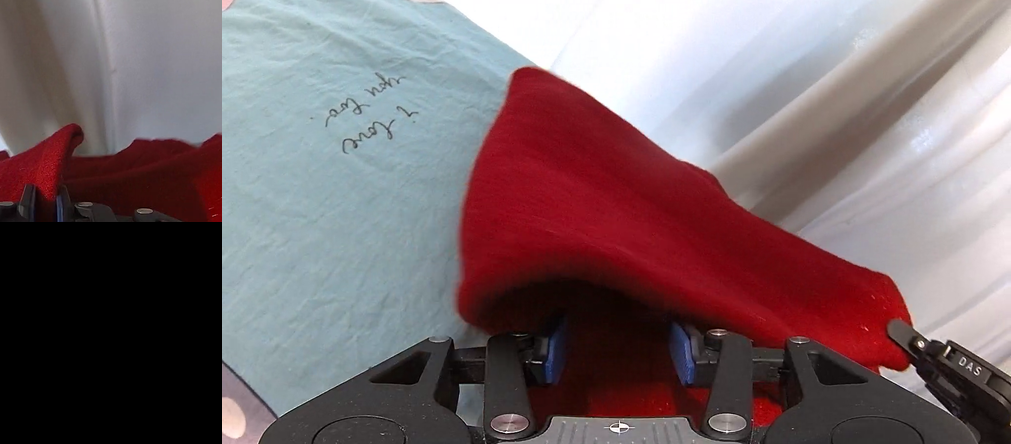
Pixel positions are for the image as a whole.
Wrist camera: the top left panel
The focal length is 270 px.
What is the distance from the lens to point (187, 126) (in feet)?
1.126

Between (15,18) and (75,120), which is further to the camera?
(75,120)

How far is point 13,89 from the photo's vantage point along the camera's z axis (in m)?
0.316

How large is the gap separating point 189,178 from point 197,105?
0.515ft

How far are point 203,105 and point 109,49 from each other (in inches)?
5.20

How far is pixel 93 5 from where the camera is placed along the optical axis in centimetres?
26.9

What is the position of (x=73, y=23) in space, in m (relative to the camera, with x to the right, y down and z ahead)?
(-0.037, -0.094, 0.282)

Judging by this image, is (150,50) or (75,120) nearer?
(150,50)

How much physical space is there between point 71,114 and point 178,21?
0.579 ft

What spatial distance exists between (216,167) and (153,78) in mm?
143

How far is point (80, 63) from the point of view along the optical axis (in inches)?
12.08

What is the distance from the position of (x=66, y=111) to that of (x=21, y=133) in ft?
0.232

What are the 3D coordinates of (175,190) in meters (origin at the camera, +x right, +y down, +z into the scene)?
(0.044, 0.051, 0.171)

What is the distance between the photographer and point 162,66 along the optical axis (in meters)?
0.301

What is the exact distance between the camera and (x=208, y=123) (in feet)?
1.102

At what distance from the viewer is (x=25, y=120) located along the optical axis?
34.6cm

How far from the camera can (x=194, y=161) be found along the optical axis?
196 mm

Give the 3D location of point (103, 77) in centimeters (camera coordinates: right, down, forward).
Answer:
(-0.8, -3.9, 31.7)

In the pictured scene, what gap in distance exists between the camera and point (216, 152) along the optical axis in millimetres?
206

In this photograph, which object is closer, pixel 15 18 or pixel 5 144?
pixel 15 18

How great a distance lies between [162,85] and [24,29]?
168 mm
